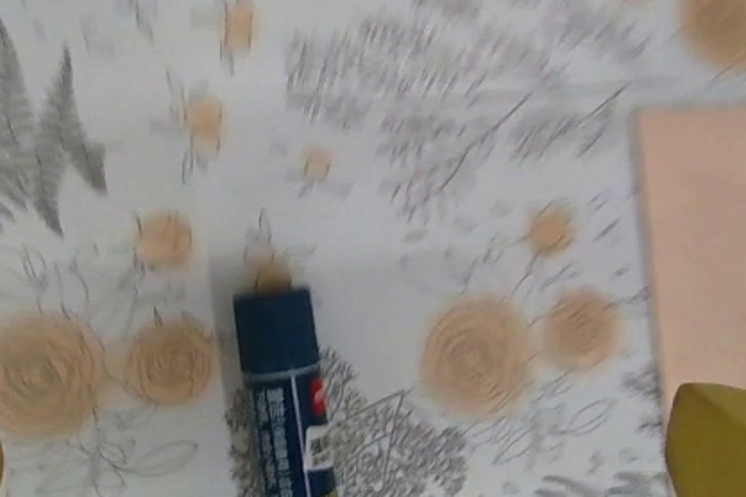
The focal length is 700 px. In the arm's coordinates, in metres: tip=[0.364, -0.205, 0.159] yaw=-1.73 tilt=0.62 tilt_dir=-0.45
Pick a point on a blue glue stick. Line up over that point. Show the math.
Blue glue stick: pixel (294, 431)
Where the gripper would land: (241, 341)
Offset right in the image ~ 0.015 m
Offset up in the image ~ -0.027 m
Image right, in the arm's axes = (cos(yaw), sin(yaw)) = (cos(-1.73), sin(-1.73)) = (-0.159, -0.987)
Image up, in the arm's axes = (-sin(yaw), cos(yaw)) = (0.987, -0.159)
Move = offset right * image right + offset up * image up = 0.015 * (-0.159, -0.987) + (-0.027) * (0.987, -0.159) = (-0.029, -0.011) m
Target = tip + move = (0.364, -0.205) + (-0.029, -0.011) = (0.335, -0.216) m
Distance to move = sqrt((-0.029)**2 + (-0.011)**2) = 0.031 m
Lined up before the move (within 0.02 m)? 0.031 >= 0.02, so no
